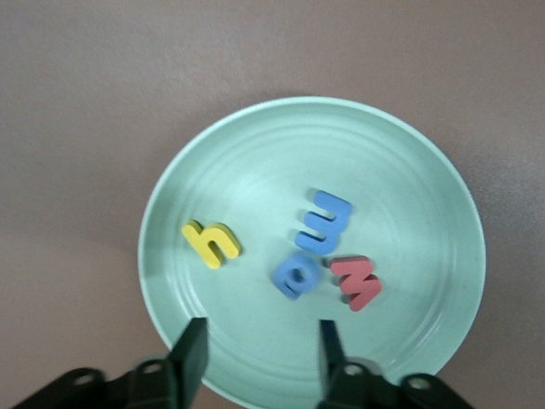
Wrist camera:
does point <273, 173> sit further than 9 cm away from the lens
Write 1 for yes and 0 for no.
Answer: 1
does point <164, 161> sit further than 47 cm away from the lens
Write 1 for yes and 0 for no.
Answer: 0
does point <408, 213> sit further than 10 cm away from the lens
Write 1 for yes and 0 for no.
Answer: 1
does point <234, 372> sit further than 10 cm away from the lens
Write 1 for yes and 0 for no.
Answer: 1
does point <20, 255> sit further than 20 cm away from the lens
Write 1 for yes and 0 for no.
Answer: 1
